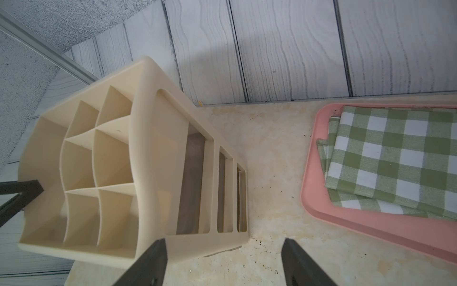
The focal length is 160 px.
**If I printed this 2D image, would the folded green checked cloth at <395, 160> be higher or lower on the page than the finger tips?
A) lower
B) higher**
B

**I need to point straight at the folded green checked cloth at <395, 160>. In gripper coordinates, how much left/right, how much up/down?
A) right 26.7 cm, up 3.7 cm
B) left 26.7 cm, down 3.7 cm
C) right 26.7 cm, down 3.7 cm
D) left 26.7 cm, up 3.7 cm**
C

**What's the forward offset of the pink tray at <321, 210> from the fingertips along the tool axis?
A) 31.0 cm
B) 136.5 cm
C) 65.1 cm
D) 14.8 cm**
D

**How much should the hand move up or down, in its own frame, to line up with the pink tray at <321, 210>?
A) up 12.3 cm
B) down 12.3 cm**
B

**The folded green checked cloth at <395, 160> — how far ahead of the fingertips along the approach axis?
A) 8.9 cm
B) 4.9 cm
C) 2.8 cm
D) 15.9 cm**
D

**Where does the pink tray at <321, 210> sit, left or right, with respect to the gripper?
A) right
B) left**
A

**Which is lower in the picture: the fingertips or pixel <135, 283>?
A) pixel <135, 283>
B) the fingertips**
A

